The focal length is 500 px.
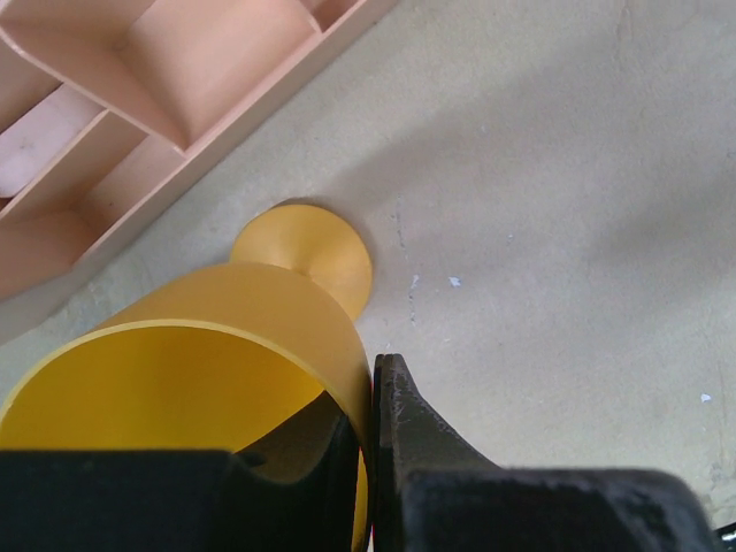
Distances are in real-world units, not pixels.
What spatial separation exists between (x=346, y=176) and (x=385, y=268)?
2.10 inches

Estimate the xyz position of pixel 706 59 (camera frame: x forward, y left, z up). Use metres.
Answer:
(0.223, -0.162, 0.104)

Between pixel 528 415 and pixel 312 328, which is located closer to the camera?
pixel 312 328

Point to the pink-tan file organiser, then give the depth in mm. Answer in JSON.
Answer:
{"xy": [83, 114], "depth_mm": 219}

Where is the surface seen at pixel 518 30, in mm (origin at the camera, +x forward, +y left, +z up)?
(230, -71, 116)

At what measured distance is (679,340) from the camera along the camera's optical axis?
0.265 m

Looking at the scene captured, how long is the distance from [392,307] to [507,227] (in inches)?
3.03

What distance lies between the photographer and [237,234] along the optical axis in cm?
27.6

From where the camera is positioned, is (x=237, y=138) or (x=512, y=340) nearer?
(x=237, y=138)

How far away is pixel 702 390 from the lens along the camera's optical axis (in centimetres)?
27.2

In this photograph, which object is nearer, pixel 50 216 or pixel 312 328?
pixel 312 328

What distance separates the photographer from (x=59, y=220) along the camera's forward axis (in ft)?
0.838

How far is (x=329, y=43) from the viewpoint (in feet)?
0.701

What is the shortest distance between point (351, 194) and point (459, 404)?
5.44 inches

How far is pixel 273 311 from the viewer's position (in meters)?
0.118

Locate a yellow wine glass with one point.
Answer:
[255, 311]

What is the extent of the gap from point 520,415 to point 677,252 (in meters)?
0.128

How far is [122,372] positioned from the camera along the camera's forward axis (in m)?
0.135

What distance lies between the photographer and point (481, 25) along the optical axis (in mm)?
231
